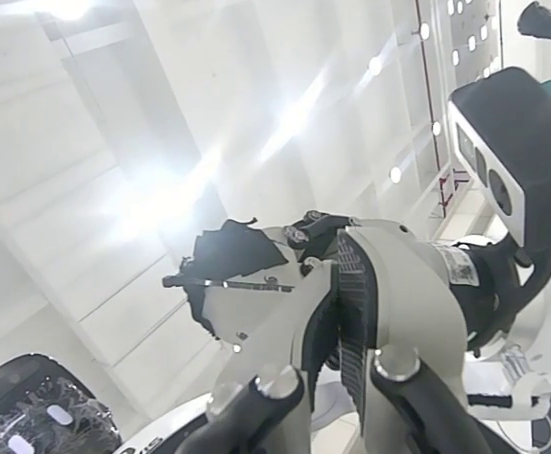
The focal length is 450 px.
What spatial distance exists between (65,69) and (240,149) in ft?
6.418

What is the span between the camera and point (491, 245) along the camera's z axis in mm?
231

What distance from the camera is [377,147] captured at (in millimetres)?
7235

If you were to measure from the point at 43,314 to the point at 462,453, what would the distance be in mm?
5875

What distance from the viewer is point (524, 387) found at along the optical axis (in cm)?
21.2

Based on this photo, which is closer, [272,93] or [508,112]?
[508,112]

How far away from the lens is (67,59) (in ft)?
15.726

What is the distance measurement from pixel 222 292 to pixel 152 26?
211.38 inches

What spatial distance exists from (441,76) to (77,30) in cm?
578.5

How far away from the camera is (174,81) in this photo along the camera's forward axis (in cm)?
517.8

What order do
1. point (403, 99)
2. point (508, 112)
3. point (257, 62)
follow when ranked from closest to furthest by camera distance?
point (508, 112), point (257, 62), point (403, 99)

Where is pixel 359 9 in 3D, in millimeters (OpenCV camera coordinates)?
(1317, -3242, 6747)

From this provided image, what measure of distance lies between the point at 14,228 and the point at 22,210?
186 millimetres

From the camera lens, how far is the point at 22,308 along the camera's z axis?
503.3cm

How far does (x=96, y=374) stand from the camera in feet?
18.584

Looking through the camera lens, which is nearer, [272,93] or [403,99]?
[272,93]

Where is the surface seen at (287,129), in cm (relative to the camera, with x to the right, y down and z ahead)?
(21.7, -126.8, 601.8)

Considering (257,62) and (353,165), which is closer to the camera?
(257,62)

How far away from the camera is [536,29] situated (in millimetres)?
2414

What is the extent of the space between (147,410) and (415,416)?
648.0 centimetres

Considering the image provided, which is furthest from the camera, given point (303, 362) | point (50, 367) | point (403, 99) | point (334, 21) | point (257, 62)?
point (403, 99)

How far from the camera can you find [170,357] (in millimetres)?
5946

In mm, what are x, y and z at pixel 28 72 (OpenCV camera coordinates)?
(-2215, -1403, 4586)
